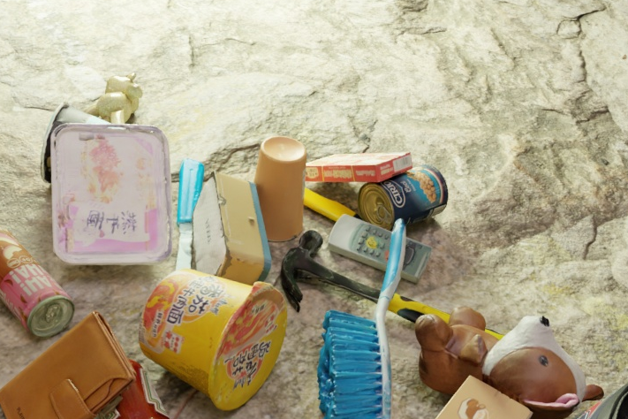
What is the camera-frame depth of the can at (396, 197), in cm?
113.7
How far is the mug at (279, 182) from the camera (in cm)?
106.4
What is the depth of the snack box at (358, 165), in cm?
114.2
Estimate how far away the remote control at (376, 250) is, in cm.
108.6
